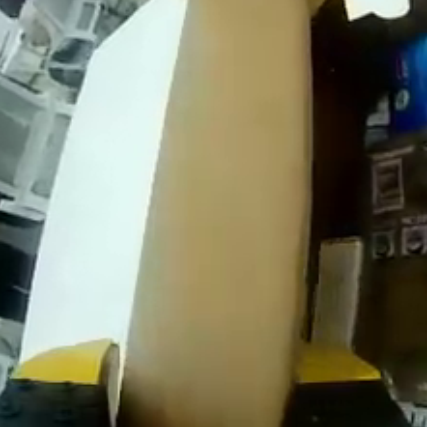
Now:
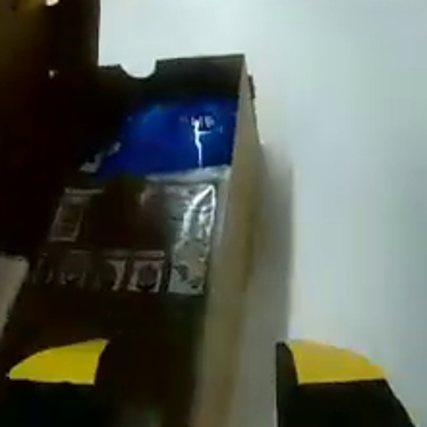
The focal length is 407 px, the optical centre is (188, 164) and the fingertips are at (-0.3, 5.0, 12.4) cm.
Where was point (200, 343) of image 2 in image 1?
out of view
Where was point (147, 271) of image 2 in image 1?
out of view
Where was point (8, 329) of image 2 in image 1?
[360, 314]
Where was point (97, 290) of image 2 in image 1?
out of view
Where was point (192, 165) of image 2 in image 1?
out of view
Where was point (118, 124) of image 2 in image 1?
[396, 71]
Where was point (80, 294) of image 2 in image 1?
[426, 261]
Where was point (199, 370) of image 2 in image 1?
out of view
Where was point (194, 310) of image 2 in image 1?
out of view
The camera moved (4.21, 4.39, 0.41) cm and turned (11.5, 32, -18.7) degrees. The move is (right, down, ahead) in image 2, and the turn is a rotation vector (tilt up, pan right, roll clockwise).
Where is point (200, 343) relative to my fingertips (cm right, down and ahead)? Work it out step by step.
In image 1: out of view, so can't triangulate
Depth by eye ≈ 16.3 cm
Right of the camera ≈ 0.5 cm
Down from the camera ≈ 7.8 cm
From the fingertips = (right, down, depth) - fingertips = (0.5, 7.8, 16.3) - (-0.3, 5.0, 12.4) = (0.8, 2.8, 3.9) cm
Between the fingers? no
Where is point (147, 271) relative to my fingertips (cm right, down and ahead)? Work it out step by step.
In image 1: out of view, so can't triangulate
Depth by eye ≈ 19.7 cm
Right of the camera ≈ -2.0 cm
Down from the camera ≈ 5.4 cm
From the fingertips = (right, down, depth) - fingertips = (-2.0, 5.4, 19.7) - (-0.3, 5.0, 12.4) = (-1.7, 0.4, 7.3) cm
Between the fingers? no
